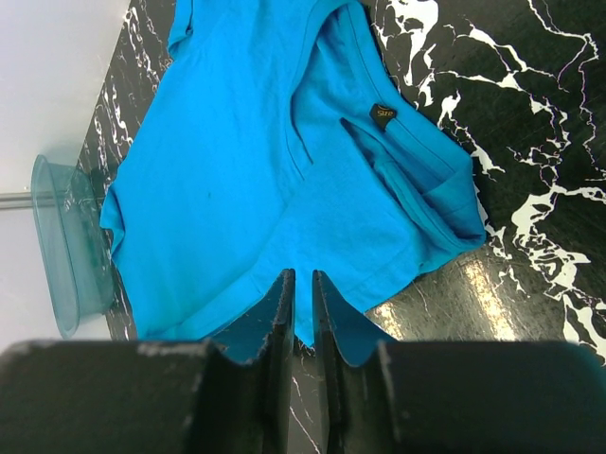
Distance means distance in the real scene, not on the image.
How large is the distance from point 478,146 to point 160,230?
17.88 inches

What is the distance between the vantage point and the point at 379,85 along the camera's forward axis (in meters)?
0.250

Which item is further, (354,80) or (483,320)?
(354,80)

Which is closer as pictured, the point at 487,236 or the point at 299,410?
the point at 487,236

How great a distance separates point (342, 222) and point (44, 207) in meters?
0.813

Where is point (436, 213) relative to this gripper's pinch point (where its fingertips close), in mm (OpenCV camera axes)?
(77, -30, 65)

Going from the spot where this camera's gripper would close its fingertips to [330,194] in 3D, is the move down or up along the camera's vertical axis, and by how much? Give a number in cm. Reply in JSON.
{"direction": "up", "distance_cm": 4.6}

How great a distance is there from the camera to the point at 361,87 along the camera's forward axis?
260 mm

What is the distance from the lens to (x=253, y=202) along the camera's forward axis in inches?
14.53

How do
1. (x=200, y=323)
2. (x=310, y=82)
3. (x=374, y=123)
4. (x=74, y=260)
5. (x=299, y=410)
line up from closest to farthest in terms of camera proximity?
1. (x=374, y=123)
2. (x=310, y=82)
3. (x=299, y=410)
4. (x=200, y=323)
5. (x=74, y=260)

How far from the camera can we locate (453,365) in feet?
0.108

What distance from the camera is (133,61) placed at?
54.2 centimetres

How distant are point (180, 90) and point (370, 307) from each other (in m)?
0.342

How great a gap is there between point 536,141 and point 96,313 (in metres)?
0.792

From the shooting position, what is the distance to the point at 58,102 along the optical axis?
0.646m

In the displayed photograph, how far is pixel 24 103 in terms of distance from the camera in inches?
24.37

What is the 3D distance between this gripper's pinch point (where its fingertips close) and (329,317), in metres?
0.055

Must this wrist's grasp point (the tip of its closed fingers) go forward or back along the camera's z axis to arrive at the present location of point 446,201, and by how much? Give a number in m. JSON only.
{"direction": "forward", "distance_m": 0.062}

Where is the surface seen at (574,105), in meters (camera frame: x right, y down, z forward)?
(0.131, -0.061, 0.179)

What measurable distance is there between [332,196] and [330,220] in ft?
0.061

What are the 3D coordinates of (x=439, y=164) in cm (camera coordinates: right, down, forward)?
(8.1, -4.1, 22.6)

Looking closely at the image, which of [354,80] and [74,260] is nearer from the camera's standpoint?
[354,80]

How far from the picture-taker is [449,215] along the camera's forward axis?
213 millimetres

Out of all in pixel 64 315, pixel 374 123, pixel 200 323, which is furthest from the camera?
pixel 64 315

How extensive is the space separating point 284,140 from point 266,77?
0.061 m

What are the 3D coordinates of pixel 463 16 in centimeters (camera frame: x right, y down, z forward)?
(9.0, -12.3, 21.0)

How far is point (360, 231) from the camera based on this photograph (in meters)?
0.256
